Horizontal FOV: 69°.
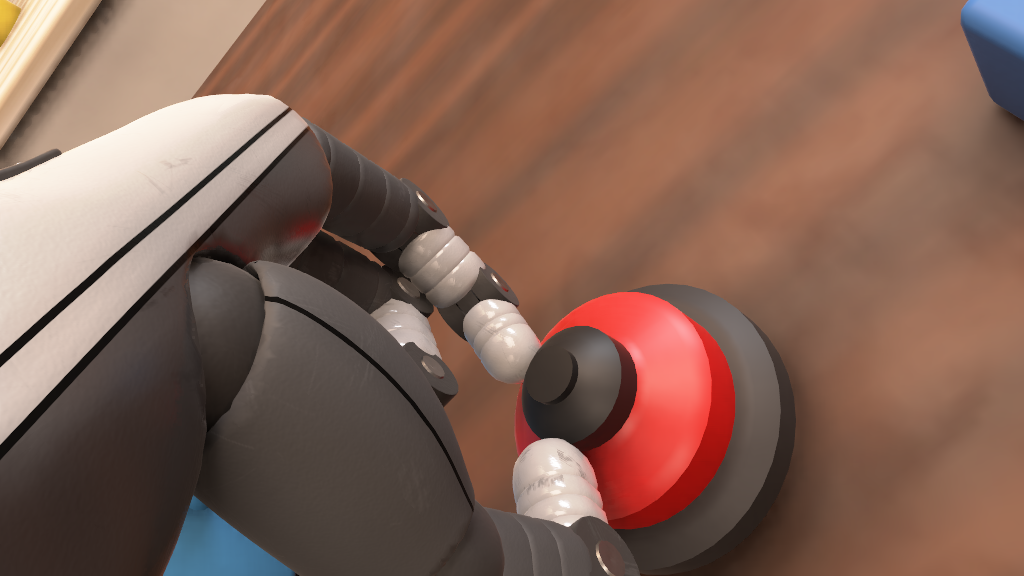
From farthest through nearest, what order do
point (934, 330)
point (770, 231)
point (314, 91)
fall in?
point (314, 91) > point (770, 231) > point (934, 330)

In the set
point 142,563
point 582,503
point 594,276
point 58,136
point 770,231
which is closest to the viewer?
point 142,563

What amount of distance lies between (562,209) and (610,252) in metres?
0.029

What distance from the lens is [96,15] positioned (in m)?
0.983

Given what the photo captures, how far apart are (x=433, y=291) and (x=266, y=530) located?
0.089m

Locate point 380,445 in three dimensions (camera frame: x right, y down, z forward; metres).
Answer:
(-0.016, 0.019, 0.088)

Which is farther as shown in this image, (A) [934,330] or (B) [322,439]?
(A) [934,330]

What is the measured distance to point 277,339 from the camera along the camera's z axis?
0.082 metres

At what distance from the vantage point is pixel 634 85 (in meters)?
0.247

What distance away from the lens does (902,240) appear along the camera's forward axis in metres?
0.169

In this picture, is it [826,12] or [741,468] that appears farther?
[826,12]

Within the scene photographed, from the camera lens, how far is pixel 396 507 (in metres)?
0.090

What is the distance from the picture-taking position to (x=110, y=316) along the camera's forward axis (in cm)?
6.7

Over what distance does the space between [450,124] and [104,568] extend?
266 millimetres

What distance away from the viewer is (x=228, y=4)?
3.368ft

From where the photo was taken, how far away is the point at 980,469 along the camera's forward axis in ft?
0.467

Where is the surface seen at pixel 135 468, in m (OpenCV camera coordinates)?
(-0.033, 0.016, 0.065)

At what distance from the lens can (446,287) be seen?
0.170 m

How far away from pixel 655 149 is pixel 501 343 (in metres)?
0.097

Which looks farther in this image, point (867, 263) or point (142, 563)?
point (867, 263)

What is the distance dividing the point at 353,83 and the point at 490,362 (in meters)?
0.266

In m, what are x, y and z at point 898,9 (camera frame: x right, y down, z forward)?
(0.100, -0.072, 0.192)
